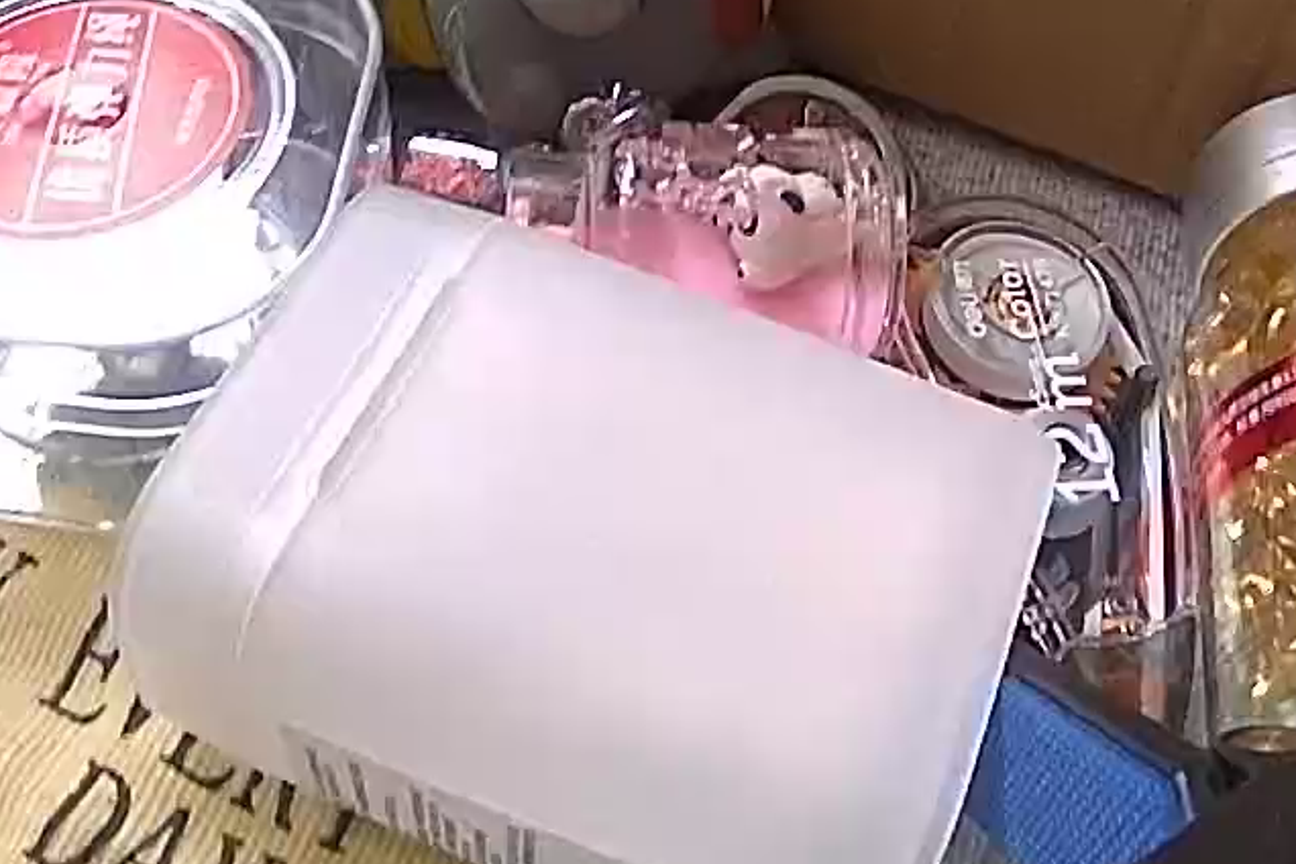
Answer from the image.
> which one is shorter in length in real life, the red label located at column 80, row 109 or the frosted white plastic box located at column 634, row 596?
the red label
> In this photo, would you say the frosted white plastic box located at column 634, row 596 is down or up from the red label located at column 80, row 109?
down
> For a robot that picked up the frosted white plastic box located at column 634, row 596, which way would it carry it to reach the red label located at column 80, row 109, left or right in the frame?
left
